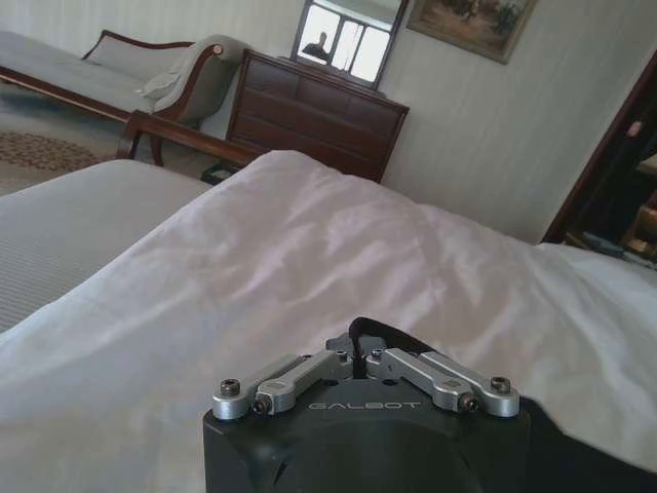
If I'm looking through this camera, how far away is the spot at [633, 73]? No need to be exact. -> about 115 in
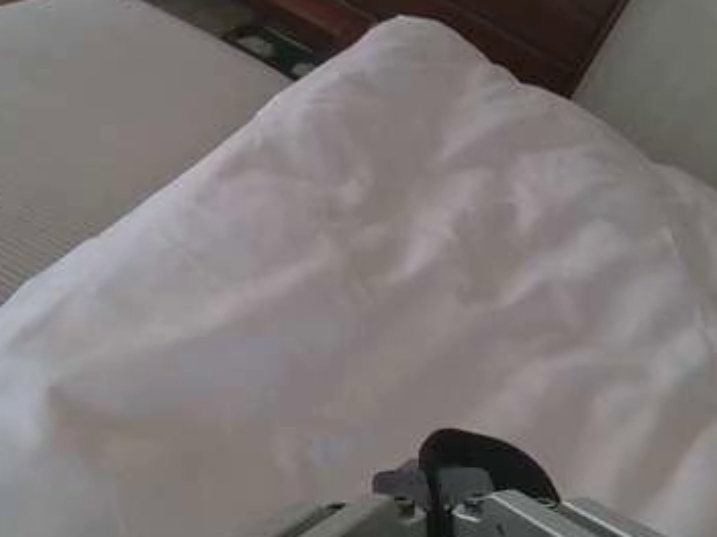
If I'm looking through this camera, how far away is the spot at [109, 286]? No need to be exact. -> about 16 in
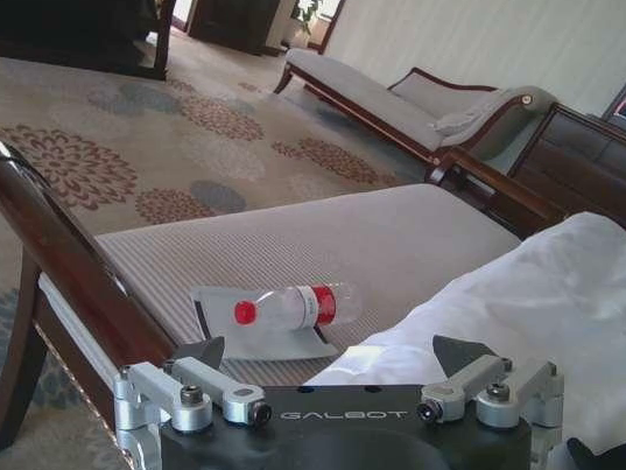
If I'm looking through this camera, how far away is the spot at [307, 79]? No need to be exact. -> about 138 in
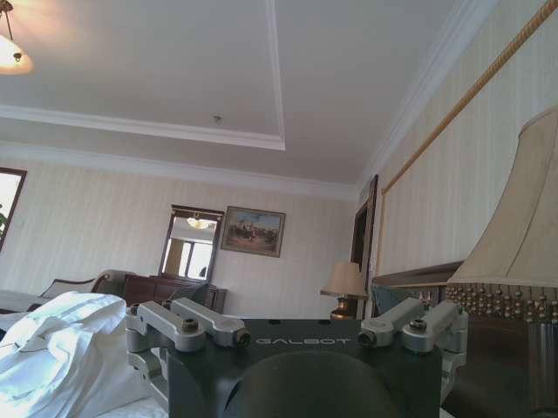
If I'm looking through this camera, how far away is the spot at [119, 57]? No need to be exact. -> about 107 in
